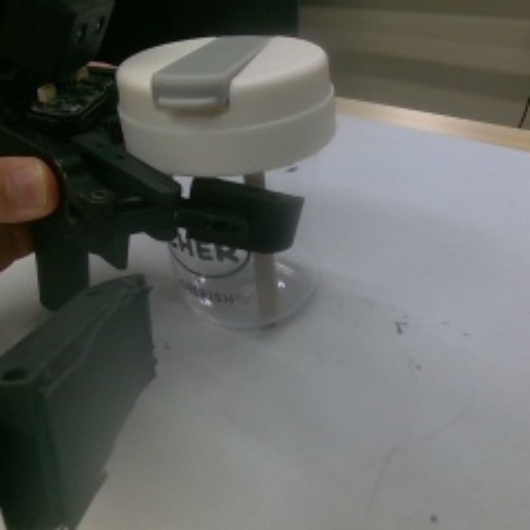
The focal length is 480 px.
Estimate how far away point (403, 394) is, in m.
0.191
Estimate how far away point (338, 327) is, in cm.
22.4
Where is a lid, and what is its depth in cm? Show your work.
Position in the image: (226, 113)
Edge pixels: (120, 113), (331, 98)
Size in the image = √((331 - 120)² + (113 - 98)²) = 212 px
True size ≈ 7.6 cm
Distance = focal length · true size / size in the image = 480 · 7.6 / 212 = 17.2 cm
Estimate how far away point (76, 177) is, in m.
0.155
